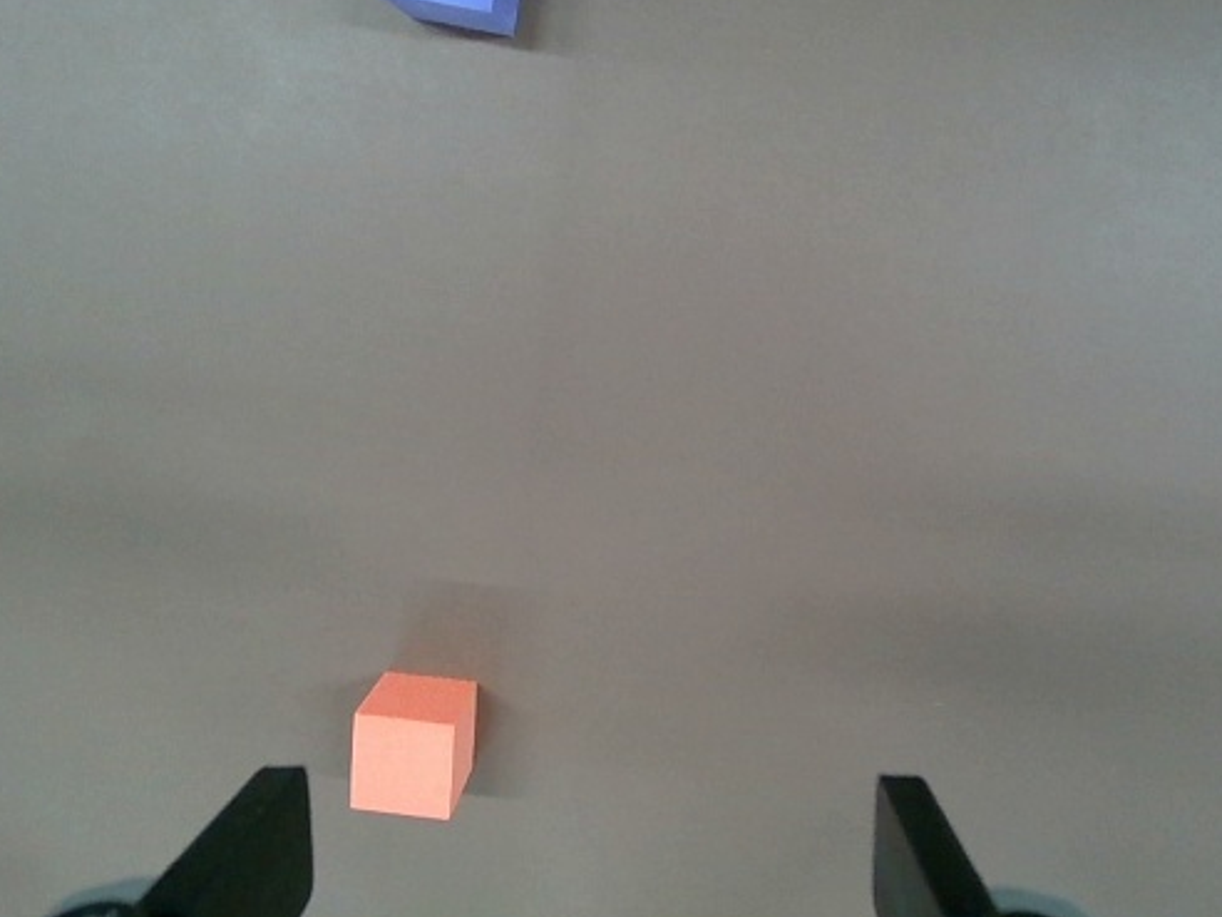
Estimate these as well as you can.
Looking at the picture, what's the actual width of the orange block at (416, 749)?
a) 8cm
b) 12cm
a
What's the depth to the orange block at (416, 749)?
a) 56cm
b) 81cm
a
